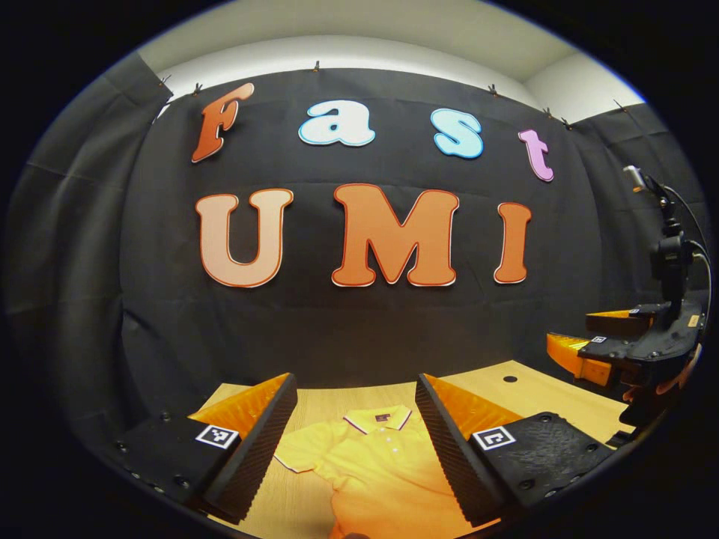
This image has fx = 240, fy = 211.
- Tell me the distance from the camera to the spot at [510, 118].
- 71.4 centimeters
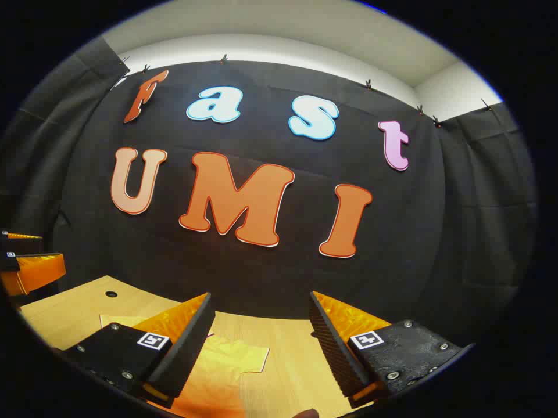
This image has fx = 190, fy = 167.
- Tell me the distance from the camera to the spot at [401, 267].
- 68.3 centimeters
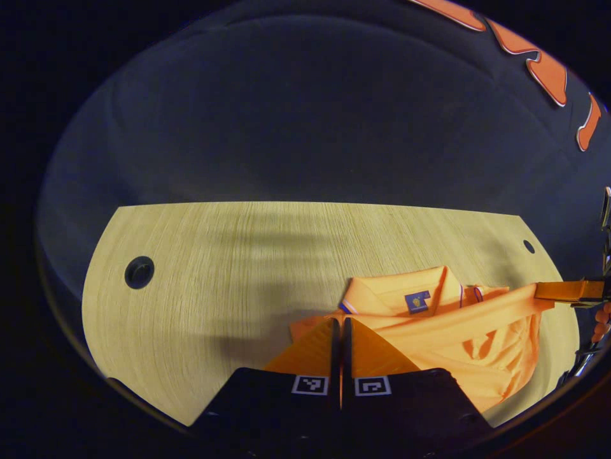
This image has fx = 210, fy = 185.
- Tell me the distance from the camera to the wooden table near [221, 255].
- 25.5 centimeters
